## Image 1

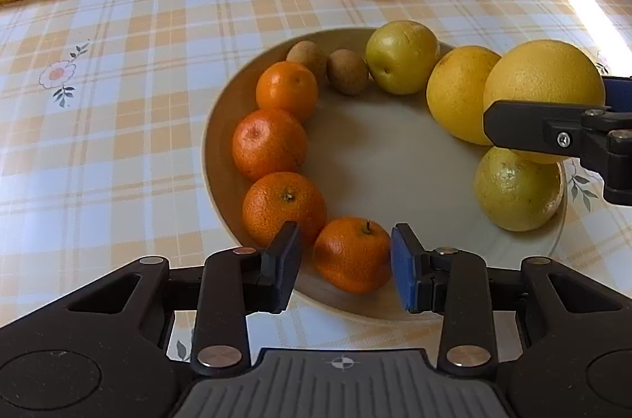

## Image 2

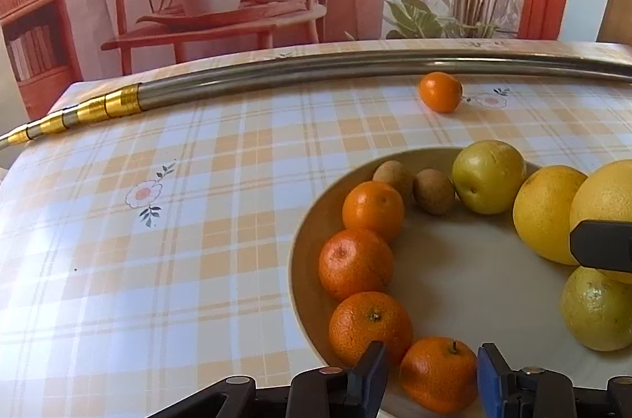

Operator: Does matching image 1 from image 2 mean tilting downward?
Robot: yes
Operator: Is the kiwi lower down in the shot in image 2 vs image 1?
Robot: yes
